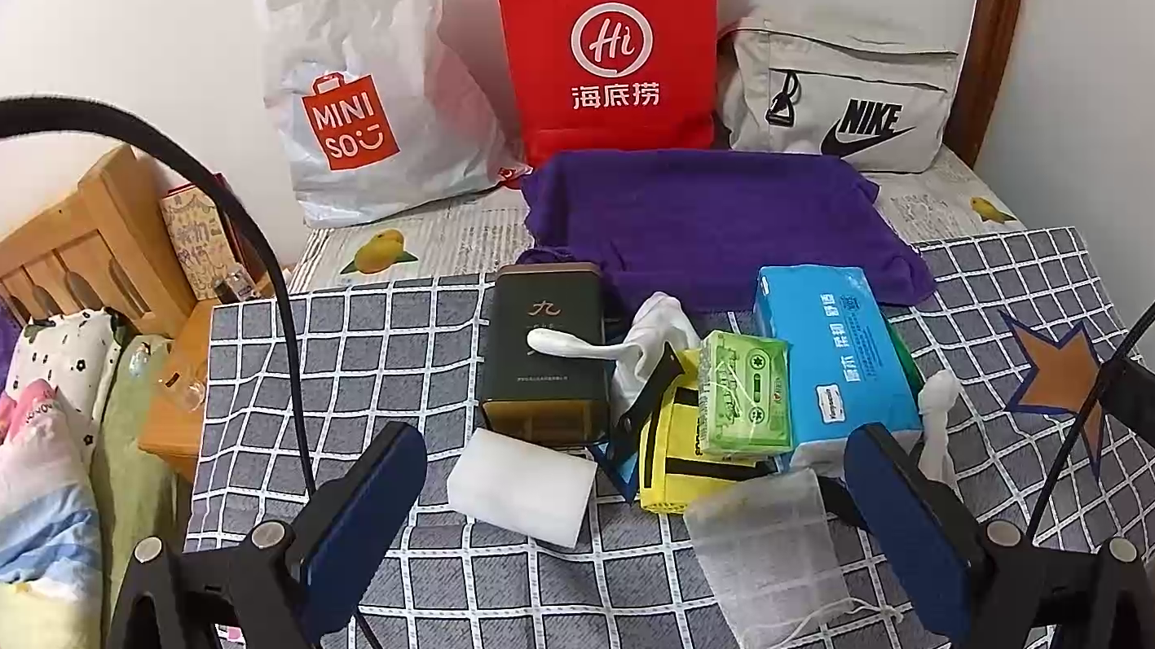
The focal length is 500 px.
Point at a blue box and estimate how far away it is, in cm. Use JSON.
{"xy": [846, 374], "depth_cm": 29.8}
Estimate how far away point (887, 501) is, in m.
0.085
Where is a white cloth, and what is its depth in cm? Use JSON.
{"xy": [660, 322], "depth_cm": 34.3}
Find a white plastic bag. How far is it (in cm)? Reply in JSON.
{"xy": [384, 124], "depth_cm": 42.2}
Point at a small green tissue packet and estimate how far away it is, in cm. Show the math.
Location: (742, 370)
Opposite edges: (698, 393), (786, 393)
Size in the image = 786 - 698 = 88 px
Actual size ≈ 5.3 cm
Distance from the camera = focal length · actual size / size in the image = 500 · 5.3 / 88 = 30.1 cm
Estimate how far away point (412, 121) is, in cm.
43.3
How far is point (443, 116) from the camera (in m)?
0.454
